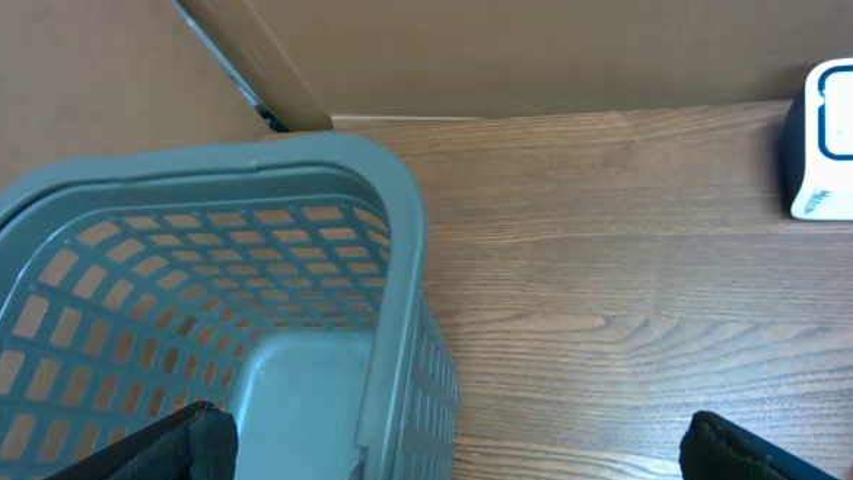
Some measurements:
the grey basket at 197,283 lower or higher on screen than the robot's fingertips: Higher.
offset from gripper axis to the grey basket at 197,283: Left: 219 mm and down: 120 mm.
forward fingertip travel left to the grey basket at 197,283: 283 mm.
